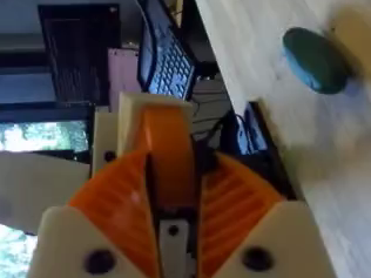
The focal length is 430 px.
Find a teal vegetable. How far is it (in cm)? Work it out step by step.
Location: (316, 60)
Endpoints: (299, 77), (332, 41)
Apparent size = sqrt((332 - 299)**2 + (77 - 41)**2) = 49 px
True size ~ 3.6 cm
Depth = focal length * true size / apparent size = 430 * 3.6 / 49 = 31.6 cm
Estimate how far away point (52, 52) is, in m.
2.524
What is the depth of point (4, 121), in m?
4.002
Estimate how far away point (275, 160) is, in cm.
45.5
